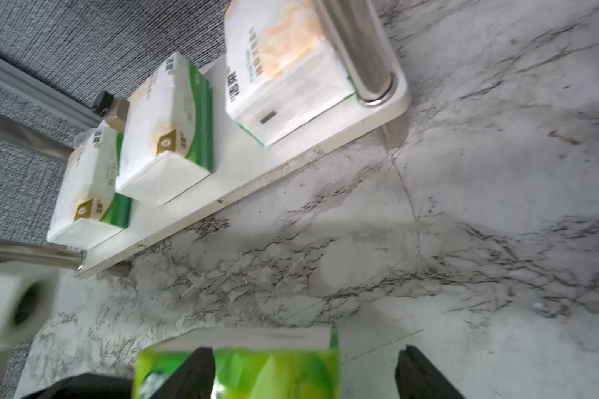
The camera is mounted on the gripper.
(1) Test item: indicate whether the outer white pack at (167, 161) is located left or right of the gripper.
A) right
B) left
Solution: B)
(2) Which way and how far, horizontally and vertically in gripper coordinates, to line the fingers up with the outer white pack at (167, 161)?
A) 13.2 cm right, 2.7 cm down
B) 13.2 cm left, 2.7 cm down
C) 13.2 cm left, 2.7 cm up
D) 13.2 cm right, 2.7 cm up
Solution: C)
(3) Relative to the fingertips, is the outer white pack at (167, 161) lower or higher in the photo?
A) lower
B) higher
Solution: B)
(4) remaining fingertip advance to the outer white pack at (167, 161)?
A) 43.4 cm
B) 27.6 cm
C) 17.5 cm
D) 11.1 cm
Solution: C)
